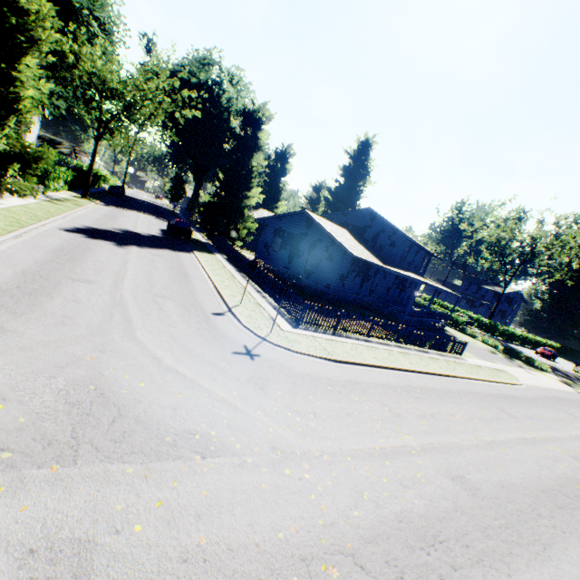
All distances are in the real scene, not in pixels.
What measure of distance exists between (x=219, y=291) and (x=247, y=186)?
732 inches

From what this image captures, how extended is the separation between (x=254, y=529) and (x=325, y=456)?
2369mm

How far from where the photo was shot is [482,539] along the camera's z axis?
554 centimetres

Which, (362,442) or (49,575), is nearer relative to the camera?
(49,575)

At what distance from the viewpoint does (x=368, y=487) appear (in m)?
5.78

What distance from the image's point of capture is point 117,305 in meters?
9.53

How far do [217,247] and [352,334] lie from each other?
2128 cm

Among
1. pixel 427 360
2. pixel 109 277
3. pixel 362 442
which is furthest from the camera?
pixel 427 360

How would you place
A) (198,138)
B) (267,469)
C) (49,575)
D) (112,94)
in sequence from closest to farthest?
(49,575)
(267,469)
(112,94)
(198,138)

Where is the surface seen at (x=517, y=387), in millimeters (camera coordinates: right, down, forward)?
(14984, 6430, 19141)

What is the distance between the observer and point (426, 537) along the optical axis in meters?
5.12

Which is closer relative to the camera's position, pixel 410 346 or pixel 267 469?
pixel 267 469

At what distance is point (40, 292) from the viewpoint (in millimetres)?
8570

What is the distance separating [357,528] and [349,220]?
109ft

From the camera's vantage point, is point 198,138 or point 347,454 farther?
point 198,138

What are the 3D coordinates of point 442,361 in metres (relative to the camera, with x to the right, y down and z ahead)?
(9.60, 4.47, 18.23)

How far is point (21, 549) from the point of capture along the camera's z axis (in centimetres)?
311

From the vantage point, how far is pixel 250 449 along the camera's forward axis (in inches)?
221

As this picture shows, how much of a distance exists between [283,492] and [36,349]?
19.1 feet

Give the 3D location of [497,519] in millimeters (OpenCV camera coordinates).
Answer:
(4466, 4933, 6227)

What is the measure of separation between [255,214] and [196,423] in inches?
1776

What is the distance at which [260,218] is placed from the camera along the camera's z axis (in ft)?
98.0

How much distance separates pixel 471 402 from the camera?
12914 mm
